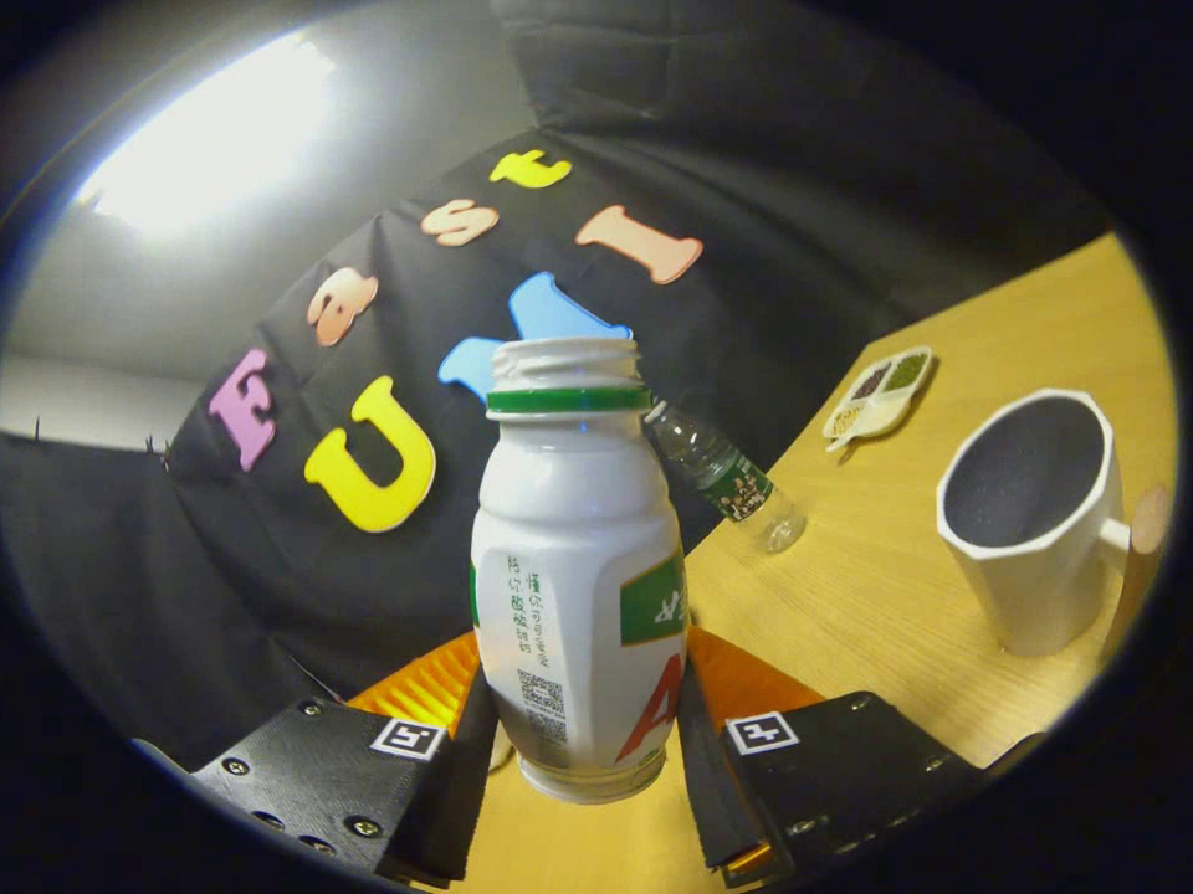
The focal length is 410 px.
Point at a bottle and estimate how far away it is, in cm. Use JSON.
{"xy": [575, 554], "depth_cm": 8.0}
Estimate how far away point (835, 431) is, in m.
0.482
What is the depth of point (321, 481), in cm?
81.0
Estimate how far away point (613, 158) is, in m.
0.765
